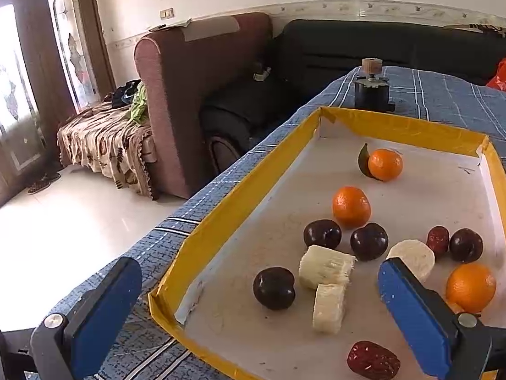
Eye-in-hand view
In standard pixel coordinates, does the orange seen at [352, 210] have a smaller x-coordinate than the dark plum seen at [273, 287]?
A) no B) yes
A) no
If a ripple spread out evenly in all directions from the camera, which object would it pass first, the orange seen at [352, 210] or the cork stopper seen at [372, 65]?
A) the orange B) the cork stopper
A) the orange
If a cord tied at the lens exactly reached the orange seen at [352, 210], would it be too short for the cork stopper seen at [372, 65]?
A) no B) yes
B) yes
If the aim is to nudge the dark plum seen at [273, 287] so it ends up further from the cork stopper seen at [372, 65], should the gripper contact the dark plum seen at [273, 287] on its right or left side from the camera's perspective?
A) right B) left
A) right
